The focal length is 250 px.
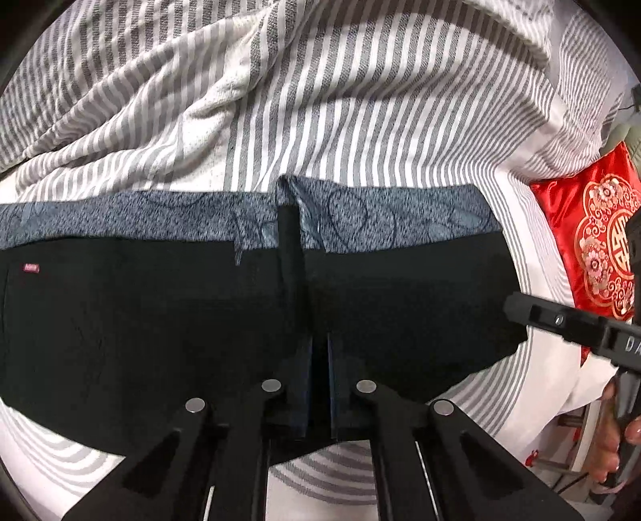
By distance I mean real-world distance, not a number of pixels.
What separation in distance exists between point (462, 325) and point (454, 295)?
0.03 metres

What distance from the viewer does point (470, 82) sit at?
0.536ft

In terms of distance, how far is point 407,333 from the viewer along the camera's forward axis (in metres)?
0.16

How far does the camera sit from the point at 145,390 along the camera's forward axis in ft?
0.37

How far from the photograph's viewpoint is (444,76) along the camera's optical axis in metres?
0.16

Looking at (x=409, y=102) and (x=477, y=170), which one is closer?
(x=409, y=102)

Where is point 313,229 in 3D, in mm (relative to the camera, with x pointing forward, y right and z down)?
(166, -6, -28)

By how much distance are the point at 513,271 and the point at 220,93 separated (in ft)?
1.07

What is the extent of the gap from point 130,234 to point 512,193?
49.3cm

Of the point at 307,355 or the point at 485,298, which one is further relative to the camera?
the point at 485,298

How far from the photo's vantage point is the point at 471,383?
0.612ft

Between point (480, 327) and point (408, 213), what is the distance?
11.6 cm

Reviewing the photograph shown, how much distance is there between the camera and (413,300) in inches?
6.64

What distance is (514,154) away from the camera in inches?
10.45

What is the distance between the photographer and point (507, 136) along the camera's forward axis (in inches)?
9.14

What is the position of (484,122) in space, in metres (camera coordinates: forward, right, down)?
(0.209, 0.194, -0.178)

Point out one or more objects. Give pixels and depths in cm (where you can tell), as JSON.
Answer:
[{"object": "small red label", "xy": [31, 269]}, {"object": "grey-and-white striped bed cover", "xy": [361, 100], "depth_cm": 18.4}, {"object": "blue-grey leaf-patterned band", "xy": [160, 217]}, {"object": "red embroidered cushion", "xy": [593, 233]}]

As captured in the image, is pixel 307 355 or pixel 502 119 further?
pixel 502 119
